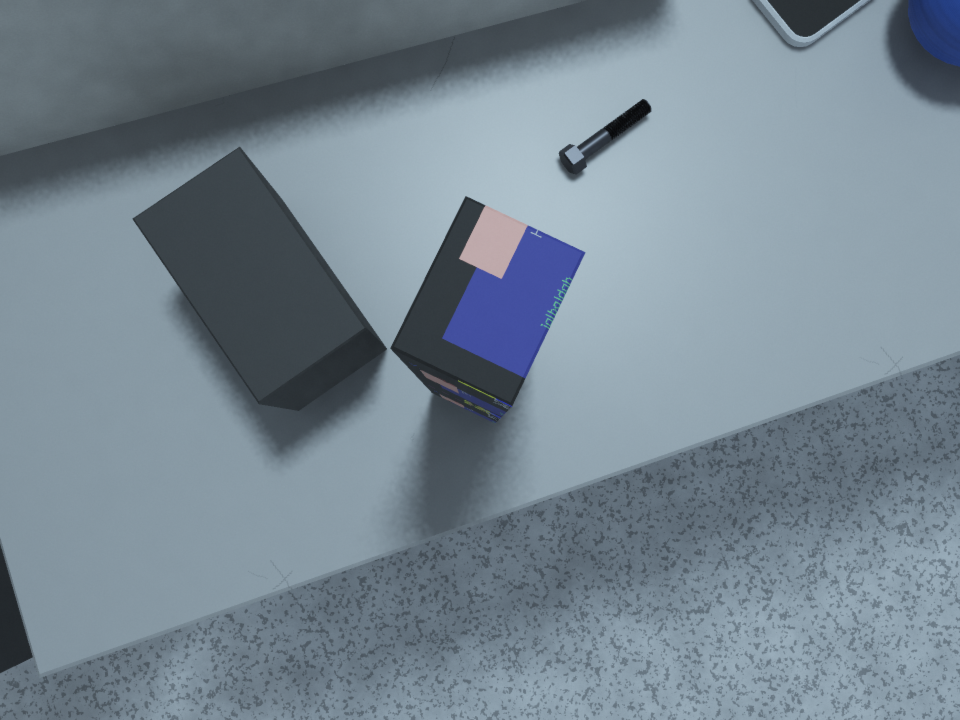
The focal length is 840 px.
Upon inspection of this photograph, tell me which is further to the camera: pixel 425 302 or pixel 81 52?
pixel 81 52

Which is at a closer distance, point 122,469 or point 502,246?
point 502,246

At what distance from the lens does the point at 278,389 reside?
33.2cm

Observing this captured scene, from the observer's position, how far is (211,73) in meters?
0.397

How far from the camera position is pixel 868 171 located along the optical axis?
0.420 meters

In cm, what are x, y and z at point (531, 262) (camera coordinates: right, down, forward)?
(1.3, -2.5, 21.3)

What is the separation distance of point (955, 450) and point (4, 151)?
1.302m

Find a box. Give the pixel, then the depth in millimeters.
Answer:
(259,284), 336 millimeters

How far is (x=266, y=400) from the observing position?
335mm

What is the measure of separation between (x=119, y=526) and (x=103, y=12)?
228mm

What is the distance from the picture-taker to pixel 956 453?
1272mm

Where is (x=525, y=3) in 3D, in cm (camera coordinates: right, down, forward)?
(2.2, -17.5, 41.4)

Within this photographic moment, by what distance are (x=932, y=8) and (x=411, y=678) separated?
1.102 meters

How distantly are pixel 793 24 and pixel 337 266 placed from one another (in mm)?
255

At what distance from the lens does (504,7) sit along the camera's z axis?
0.412 meters

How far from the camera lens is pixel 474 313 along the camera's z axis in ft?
0.695

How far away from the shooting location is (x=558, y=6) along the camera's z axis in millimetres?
426

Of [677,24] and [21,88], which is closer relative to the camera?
[21,88]
